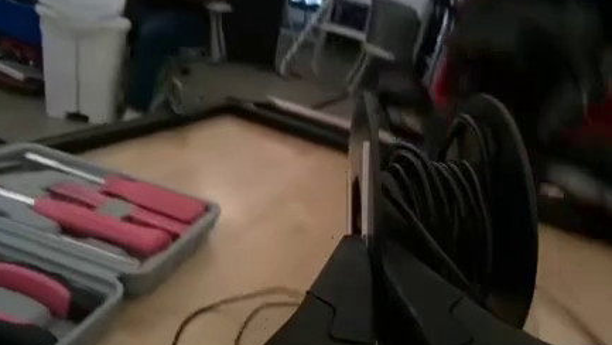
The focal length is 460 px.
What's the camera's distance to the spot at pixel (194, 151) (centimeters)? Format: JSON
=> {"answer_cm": 56.5}
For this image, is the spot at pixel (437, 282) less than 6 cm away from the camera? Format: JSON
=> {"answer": false}
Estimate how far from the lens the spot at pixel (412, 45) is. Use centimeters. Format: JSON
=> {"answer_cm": 343.5}
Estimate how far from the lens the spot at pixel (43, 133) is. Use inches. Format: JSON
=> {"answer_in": 96.9}
